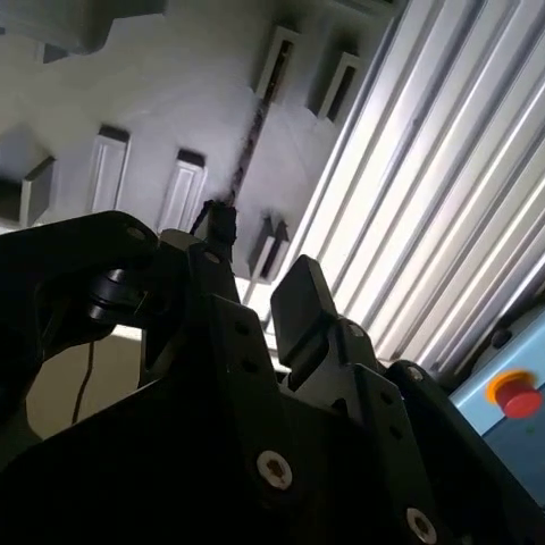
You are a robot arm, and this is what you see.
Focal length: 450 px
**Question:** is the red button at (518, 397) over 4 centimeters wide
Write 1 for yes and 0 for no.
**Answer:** 0

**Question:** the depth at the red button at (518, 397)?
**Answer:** 322 millimeters

